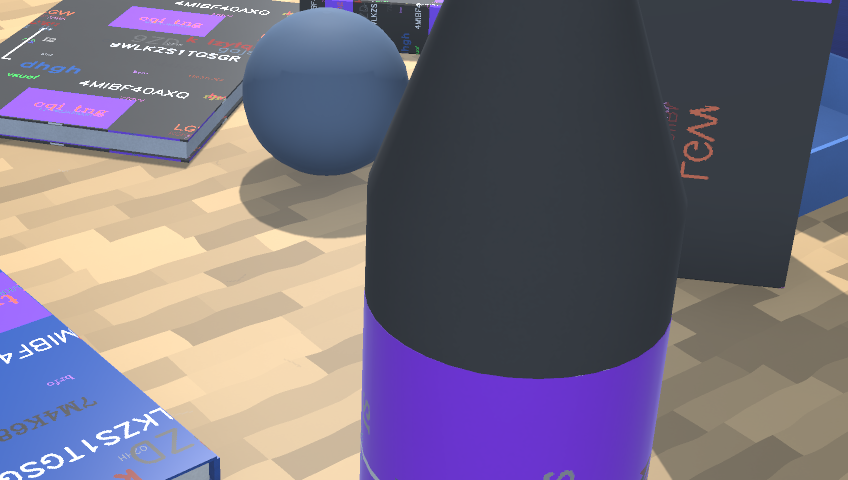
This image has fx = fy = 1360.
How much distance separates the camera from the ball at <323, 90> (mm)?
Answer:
529
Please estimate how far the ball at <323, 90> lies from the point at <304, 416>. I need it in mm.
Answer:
156
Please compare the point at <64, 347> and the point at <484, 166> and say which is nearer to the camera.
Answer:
point at <484, 166>
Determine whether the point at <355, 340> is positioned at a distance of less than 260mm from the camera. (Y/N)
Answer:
N
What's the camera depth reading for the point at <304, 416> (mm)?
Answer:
421
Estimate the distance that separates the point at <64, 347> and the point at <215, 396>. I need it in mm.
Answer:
51
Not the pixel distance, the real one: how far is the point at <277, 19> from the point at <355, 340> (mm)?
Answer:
296
